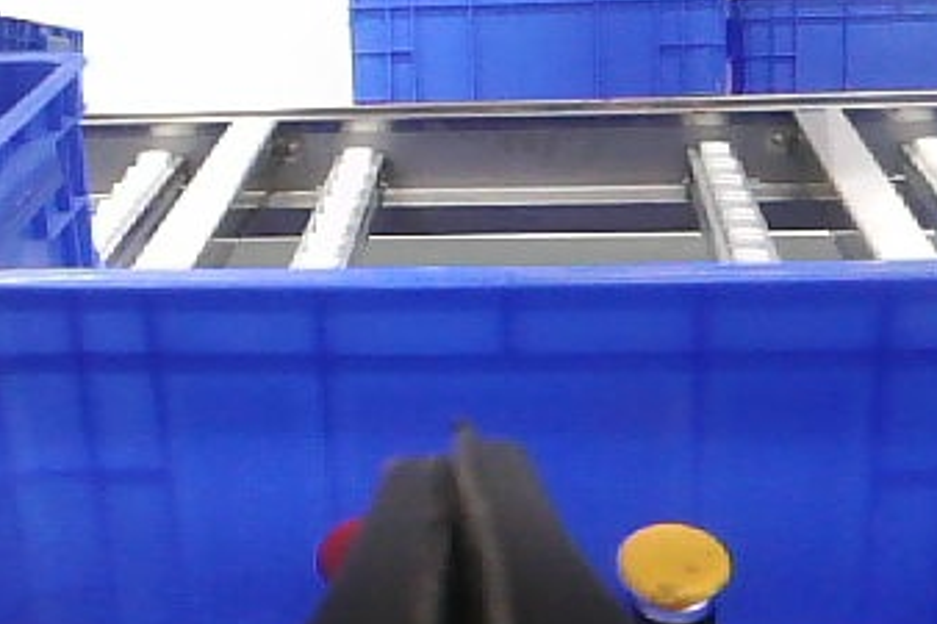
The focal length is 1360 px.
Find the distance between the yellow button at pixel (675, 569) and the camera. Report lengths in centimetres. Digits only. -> 46.7
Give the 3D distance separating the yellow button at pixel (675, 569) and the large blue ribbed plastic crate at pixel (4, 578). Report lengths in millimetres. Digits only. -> 260
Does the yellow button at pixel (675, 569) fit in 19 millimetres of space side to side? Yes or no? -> No
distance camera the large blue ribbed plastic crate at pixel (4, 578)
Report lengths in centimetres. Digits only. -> 53.5
